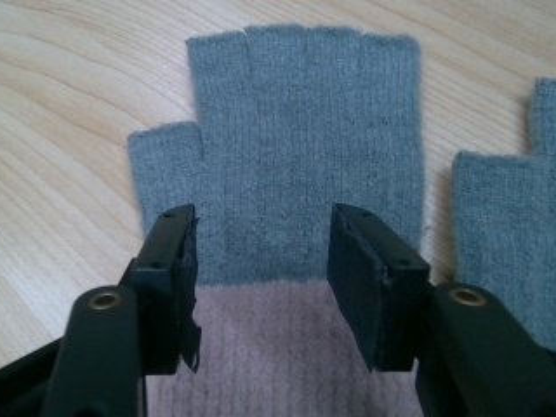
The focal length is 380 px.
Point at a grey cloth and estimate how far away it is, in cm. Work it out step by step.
Pixel: (304, 136)
Endpoints: (131, 159), (419, 147)
Apparent size = sqrt((419 - 131)**2 + (159 - 147)**2) = 288 px
Physical size ~ 11.2 cm
Distance from the camera = focal length * physical size / apparent size = 380 * 11.2 / 288 = 14.8 cm
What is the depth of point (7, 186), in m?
0.157
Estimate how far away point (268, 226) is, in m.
0.138
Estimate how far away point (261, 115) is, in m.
0.154
